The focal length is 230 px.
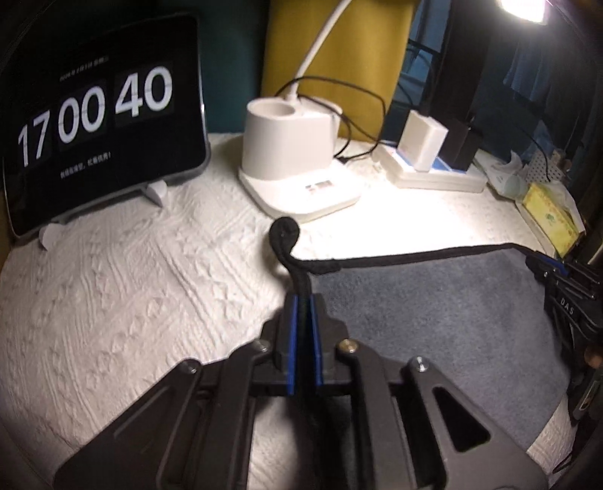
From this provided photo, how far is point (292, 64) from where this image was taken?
180 mm

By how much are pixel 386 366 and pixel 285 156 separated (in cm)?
16.3

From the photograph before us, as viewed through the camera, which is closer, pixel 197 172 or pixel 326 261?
pixel 326 261

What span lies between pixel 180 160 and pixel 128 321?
13.9 centimetres

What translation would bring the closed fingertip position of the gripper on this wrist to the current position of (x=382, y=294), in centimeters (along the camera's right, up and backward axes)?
(5.0, 0.4, 0.0)

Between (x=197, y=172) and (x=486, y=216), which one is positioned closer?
(x=197, y=172)

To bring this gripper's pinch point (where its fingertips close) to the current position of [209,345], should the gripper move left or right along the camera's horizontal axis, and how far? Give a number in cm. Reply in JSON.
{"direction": "left", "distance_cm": 4.8}

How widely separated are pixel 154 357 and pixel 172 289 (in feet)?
0.14

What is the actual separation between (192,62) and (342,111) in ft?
0.55

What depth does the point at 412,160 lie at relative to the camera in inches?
8.70

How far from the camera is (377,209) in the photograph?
199mm

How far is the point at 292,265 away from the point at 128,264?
115mm

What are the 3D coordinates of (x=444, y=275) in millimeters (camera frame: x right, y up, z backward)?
(109, -24, -148)

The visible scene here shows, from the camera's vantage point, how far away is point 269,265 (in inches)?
5.79

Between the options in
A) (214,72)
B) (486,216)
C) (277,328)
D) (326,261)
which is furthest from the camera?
(486,216)

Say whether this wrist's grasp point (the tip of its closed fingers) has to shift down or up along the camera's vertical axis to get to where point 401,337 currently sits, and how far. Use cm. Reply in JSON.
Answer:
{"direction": "down", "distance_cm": 1.8}

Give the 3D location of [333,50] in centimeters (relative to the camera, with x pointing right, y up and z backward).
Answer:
(3.2, 18.4, -16.2)

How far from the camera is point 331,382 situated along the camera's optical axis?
0.203 feet

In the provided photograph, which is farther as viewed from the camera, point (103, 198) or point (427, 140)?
point (427, 140)

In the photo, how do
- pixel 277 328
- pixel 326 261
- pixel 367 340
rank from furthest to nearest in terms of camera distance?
pixel 326 261
pixel 367 340
pixel 277 328

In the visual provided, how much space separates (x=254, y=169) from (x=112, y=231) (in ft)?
0.44

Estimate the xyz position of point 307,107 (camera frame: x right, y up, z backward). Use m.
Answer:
(0.007, 0.114, -0.169)

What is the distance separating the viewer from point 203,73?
0.18 m

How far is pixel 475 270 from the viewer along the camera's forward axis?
154 millimetres

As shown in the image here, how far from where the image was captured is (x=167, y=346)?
10.2 centimetres

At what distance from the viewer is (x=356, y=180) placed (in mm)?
212

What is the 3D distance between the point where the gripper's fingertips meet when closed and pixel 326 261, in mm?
30
